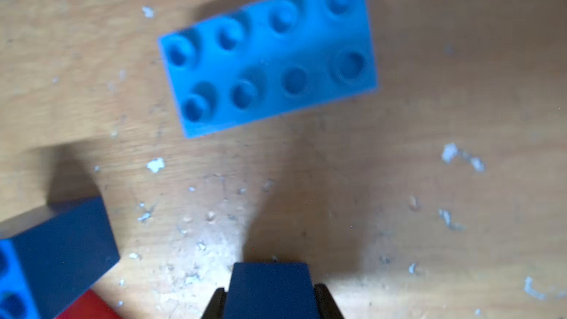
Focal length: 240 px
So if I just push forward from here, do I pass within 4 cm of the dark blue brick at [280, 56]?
No
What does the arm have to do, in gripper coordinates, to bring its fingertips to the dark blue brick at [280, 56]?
0.5 cm to the right, 8.1 cm up, 1.7 cm forward
